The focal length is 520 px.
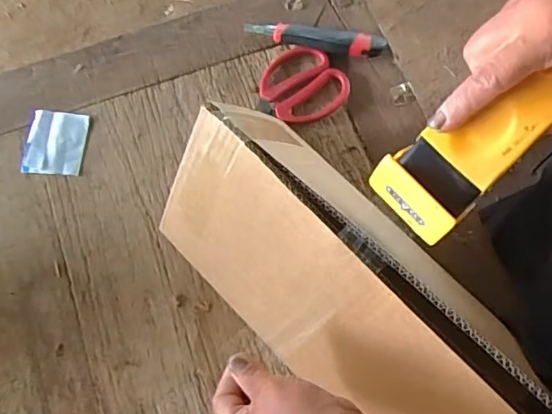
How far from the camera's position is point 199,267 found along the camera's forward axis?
55.8 centimetres

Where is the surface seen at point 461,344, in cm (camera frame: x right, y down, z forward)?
(13.5, 10.0, 38.1)

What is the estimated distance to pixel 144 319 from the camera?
1.834ft

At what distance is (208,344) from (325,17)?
43.5 centimetres

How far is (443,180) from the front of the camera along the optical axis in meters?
0.35

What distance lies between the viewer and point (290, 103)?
625mm

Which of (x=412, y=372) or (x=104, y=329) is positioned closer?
(x=412, y=372)

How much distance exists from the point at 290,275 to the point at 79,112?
34.5 cm

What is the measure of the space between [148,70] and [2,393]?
39.6 centimetres

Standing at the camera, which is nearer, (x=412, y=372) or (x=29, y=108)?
(x=412, y=372)

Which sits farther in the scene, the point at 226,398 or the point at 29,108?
the point at 29,108

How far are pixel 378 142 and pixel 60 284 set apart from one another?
0.40 m

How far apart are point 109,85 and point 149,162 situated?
4.55 inches

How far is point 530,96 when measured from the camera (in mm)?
329

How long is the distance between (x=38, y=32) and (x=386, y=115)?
3.664 ft

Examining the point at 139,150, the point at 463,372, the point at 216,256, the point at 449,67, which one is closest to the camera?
the point at 463,372

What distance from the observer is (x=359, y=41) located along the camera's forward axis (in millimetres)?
635

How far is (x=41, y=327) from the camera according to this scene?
21.80 inches

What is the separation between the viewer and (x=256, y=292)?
0.51 m

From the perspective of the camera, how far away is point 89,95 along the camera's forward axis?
636 millimetres

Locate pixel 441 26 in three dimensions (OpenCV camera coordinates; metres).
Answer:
(0.450, -0.491, 1.419)

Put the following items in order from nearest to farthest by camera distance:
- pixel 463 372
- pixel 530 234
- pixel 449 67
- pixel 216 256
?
pixel 463 372
pixel 216 256
pixel 530 234
pixel 449 67

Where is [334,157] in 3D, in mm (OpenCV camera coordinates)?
(68, -59, 615)
